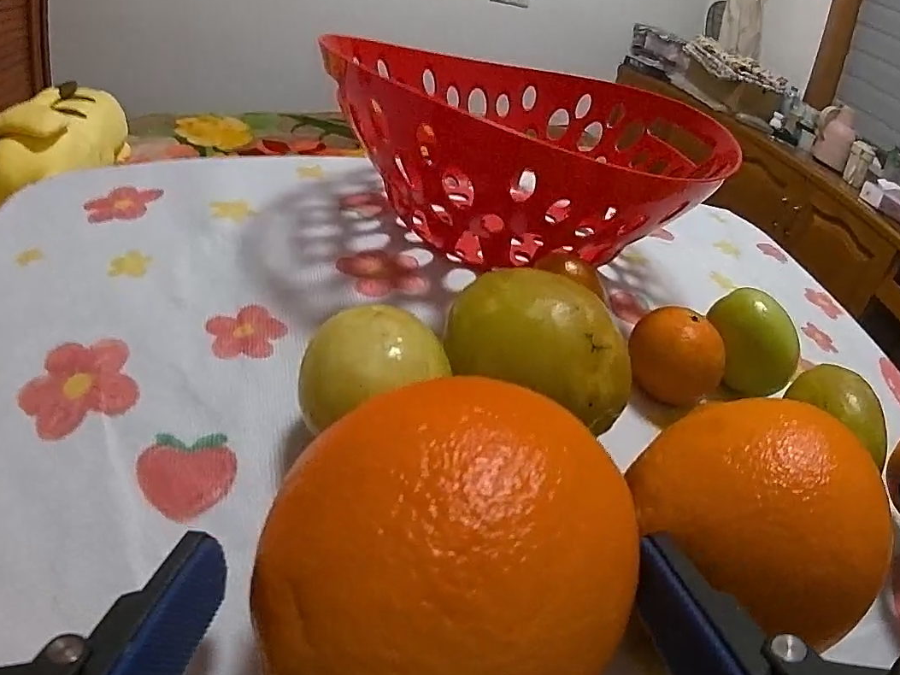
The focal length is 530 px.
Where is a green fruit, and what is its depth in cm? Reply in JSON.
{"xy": [526, 326], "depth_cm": 15.7}
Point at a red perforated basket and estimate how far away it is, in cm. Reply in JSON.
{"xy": [502, 164], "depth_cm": 18.9}
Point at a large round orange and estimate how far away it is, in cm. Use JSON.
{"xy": [445, 569], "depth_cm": 7.3}
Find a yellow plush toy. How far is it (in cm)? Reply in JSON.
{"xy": [66, 126], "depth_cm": 67.7}
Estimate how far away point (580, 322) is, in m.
0.157
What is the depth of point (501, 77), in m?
0.343
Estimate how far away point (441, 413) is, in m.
0.091
